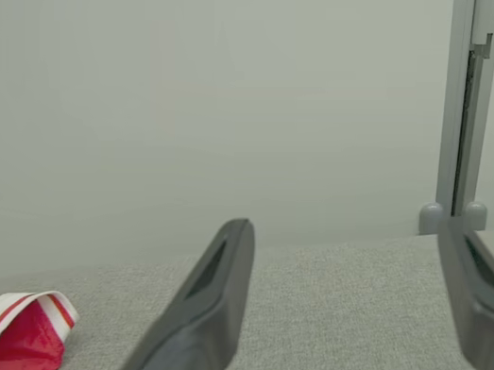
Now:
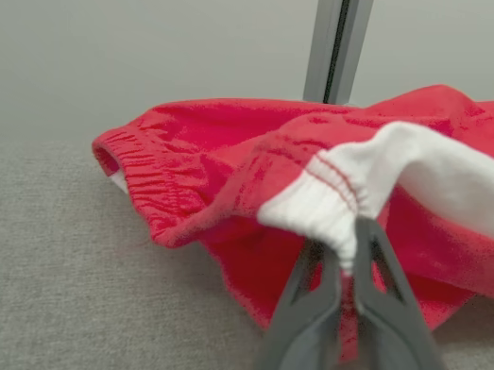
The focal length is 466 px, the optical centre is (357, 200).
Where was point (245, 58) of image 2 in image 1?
[389, 181]
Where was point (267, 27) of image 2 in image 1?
[405, 156]
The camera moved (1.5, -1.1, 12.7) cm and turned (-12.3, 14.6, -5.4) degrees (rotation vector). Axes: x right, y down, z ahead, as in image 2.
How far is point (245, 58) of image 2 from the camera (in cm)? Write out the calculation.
Same point in image 1: (389, 181)
Lens distortion: small
Without the rotation = (389, 181) rotated by (12.3, -14.6, 5.4) degrees = (275, 74)
Parallax in x = 275 − 245 = 30 px
Pixels from centre = 275 − 357 = -82 px
Depth = (focal length × move right − pixels from centre × move ahead) / parallax = (466 × 1.5 − (-82) × 12.7) / 30 = (699 − (-1041.4)) / 30 = 1740.4 / 30 = 58.0 cm
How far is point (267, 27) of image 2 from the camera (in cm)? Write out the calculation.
Same point in image 1: (405, 156)
Lens distortion: small
Without the rotation = (405, 156) rotated by (12.3, -14.6, 5.4) degrees = (294, 50)
Parallax in x = 294 − 267 = 27 px
Pixels from centre = 294 − 357 = -63 px
Depth = (focal length × move right − pixels from centre × move ahead) / parallax = (466 × 1.5 − (-63) × 12.7) / 27 = (699 − (-800.1)) / 27 = 1499.1 / 27 = 55.5 cm
